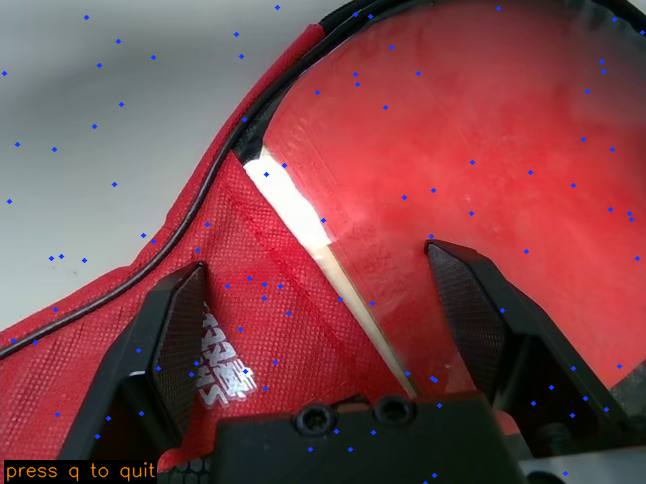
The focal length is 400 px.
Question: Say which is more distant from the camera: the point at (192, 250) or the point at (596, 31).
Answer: the point at (596, 31)

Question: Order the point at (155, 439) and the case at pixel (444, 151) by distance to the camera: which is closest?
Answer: the point at (155, 439)

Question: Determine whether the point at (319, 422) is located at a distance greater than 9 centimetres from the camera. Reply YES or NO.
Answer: NO

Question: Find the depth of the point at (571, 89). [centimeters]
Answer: 16 centimetres

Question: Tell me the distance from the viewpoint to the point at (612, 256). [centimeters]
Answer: 15 centimetres

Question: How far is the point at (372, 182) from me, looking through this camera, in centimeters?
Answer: 14 centimetres

